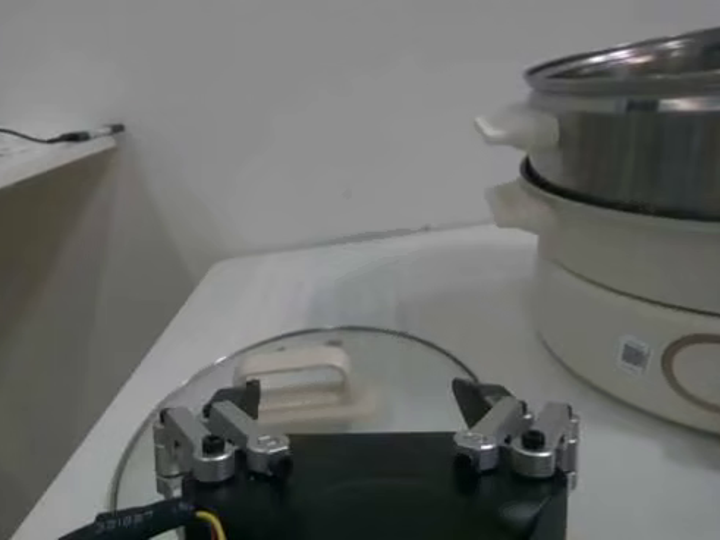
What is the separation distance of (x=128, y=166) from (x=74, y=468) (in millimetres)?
470

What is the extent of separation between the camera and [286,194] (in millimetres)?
706

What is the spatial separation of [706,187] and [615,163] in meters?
0.047

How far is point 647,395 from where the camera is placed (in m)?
0.320

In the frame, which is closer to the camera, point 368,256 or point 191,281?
point 368,256

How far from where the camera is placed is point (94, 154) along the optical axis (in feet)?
2.261

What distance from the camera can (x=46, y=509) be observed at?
0.331 metres

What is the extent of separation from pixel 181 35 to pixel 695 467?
694 millimetres

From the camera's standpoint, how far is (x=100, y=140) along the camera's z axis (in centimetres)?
63.2

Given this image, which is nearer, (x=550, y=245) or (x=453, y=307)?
(x=550, y=245)

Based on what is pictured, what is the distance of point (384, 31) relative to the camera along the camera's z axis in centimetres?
61.3

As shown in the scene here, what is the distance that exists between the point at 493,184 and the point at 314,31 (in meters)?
0.314

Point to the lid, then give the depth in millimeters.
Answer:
[301,385], 361 millimeters

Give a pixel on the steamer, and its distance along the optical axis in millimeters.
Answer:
(666, 235), 273 millimeters

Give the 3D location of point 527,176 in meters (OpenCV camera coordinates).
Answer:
(0.125, -0.070, 0.369)

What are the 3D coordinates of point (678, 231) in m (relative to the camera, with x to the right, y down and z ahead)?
(0.171, -0.021, 0.267)

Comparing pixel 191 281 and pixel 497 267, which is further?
pixel 191 281

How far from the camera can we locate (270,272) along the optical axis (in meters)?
0.661

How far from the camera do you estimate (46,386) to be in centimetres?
86.3
